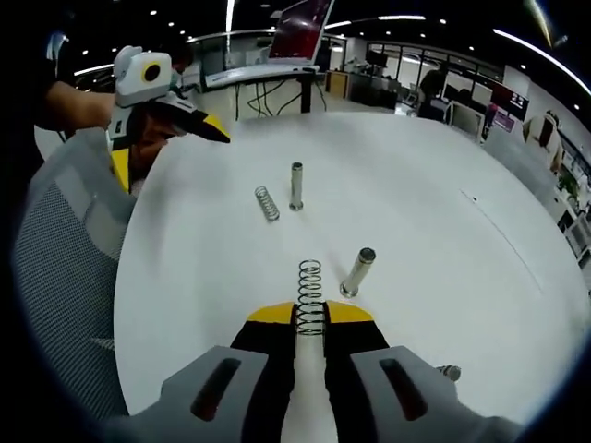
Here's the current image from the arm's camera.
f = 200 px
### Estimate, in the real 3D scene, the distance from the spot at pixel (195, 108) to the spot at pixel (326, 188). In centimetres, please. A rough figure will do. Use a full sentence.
From the spot at pixel (195, 108) to the spot at pixel (326, 188) it is 22 cm.

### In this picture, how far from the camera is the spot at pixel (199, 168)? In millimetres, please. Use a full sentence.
In camera coordinates, the spot at pixel (199, 168) has a depth of 306 mm.

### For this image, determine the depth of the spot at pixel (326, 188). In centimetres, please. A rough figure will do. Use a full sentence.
Along the camera's viewing axis, the spot at pixel (326, 188) is 27 cm out.

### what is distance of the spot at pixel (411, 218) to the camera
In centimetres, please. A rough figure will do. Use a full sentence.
The z-distance from the camera to the spot at pixel (411, 218) is 23 cm.

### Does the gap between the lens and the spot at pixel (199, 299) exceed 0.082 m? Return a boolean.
true

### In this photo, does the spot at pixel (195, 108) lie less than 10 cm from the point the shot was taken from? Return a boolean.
false

